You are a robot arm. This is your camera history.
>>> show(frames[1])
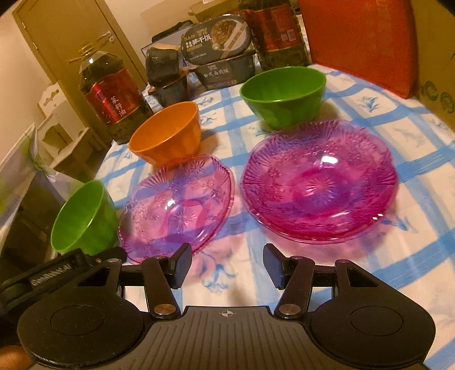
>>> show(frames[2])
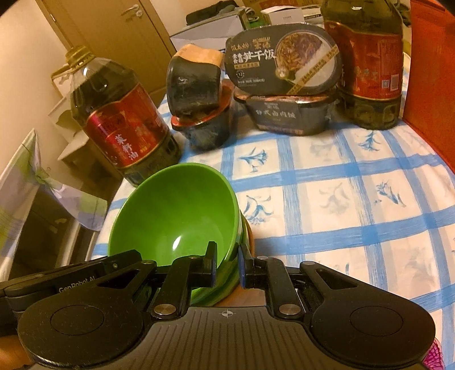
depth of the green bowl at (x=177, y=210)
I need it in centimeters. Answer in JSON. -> {"result_cm": 22.2}
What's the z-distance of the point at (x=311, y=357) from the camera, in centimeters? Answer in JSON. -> {"result_cm": 3.7}
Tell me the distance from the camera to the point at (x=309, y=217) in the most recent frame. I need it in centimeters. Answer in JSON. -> {"result_cm": 28.8}
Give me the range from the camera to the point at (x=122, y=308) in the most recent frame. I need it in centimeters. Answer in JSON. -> {"result_cm": 5.3}
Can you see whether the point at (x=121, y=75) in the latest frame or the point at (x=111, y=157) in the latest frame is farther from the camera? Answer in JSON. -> {"result": "point at (x=111, y=157) in the latest frame"}
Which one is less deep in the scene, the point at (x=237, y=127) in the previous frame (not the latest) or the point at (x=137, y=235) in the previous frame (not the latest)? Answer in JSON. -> {"result": "point at (x=137, y=235) in the previous frame (not the latest)"}
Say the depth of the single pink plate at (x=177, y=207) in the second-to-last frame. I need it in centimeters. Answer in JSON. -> {"result_cm": 31.8}
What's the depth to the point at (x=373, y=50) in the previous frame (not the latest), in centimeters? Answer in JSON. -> {"result_cm": 28.5}
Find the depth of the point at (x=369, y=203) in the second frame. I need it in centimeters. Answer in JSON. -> {"result_cm": 26.2}
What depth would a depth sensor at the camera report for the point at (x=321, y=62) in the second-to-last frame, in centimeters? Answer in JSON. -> {"result_cm": 47.3}
